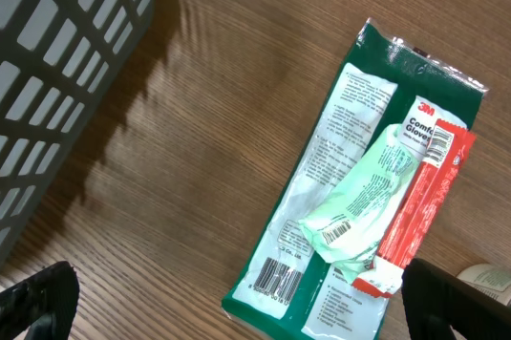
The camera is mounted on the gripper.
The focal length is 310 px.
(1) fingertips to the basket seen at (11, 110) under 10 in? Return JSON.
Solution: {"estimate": true}
